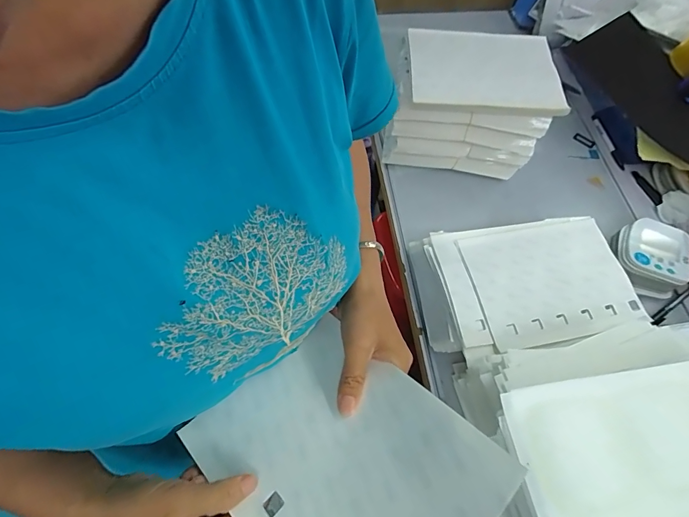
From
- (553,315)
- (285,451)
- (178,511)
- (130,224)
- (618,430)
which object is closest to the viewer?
(130,224)

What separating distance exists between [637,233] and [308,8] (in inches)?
23.21

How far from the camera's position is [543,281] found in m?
0.536

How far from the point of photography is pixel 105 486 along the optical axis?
0.960ft

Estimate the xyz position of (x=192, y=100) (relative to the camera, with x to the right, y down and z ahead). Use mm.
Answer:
(-78, -81, 199)

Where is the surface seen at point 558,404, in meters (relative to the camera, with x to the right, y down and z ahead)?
(0.197, 0.134, 0.356)

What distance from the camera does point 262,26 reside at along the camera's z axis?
20.8 cm

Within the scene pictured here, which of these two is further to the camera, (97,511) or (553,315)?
(553,315)

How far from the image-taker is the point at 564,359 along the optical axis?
0.417m

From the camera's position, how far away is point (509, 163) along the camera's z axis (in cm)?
62.4

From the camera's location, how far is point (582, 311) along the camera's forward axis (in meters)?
0.521

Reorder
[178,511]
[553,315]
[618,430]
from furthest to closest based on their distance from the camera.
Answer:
[553,315] > [618,430] > [178,511]

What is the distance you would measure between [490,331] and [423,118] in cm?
32.9

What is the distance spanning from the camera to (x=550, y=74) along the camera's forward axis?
568mm

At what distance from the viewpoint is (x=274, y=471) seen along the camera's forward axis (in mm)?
309

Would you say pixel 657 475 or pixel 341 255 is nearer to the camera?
pixel 341 255

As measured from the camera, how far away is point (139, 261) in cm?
21.1

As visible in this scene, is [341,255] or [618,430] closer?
[341,255]

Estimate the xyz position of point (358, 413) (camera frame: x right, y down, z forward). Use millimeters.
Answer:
(11, 129, 322)

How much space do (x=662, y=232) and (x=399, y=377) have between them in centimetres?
53.6

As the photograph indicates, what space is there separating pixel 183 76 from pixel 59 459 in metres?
0.301

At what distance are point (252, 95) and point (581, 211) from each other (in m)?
0.628

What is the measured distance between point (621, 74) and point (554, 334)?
56.3cm
